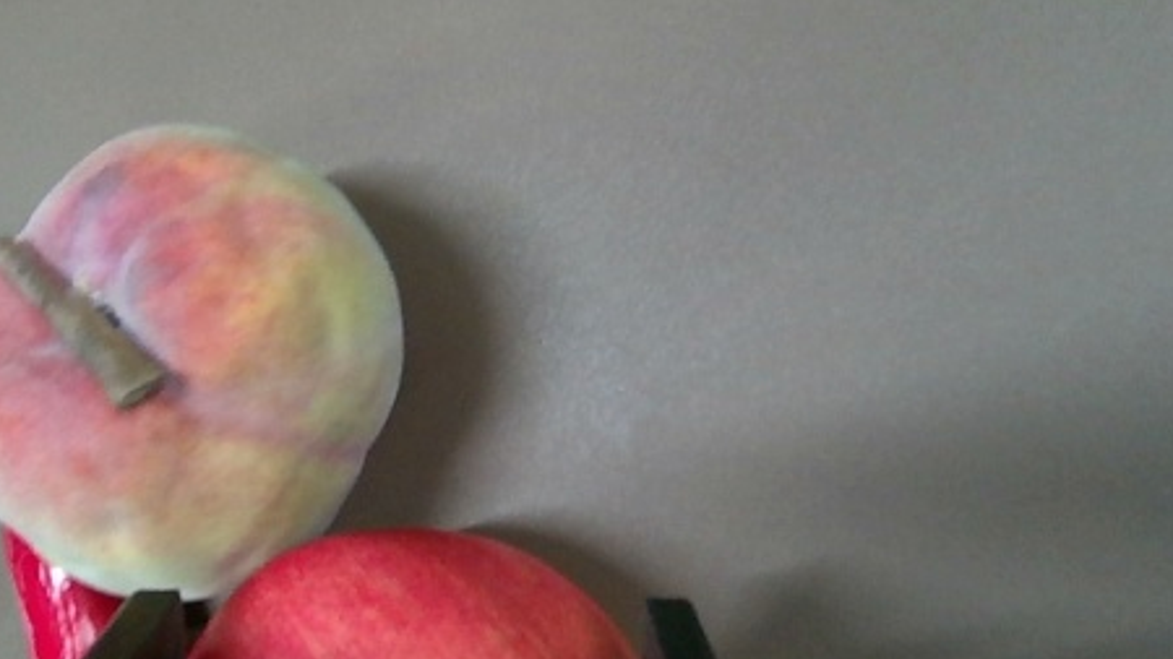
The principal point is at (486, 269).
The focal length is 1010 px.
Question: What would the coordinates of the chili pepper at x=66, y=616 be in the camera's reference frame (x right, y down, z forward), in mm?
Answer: (-78, 64, 185)

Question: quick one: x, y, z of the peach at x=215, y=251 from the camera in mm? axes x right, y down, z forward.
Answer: (-41, -3, 153)

